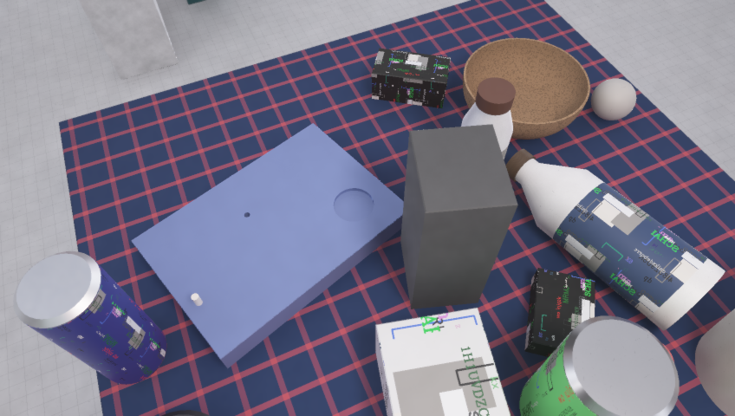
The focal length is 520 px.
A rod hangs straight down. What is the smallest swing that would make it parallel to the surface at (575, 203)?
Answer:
Approximately 59 deg
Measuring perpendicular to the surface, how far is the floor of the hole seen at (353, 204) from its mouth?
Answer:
Approximately 4 mm
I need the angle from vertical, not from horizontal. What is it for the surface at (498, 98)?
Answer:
Approximately 90 deg
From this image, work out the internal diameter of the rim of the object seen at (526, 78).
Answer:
Approximately 126 mm
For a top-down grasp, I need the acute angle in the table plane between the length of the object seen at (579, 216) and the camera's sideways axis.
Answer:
Approximately 50 deg
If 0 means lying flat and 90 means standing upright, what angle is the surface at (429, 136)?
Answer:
Approximately 0 deg
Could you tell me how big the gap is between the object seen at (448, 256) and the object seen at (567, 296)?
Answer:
Approximately 44 mm
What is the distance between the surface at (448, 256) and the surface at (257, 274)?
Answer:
Approximately 171 mm
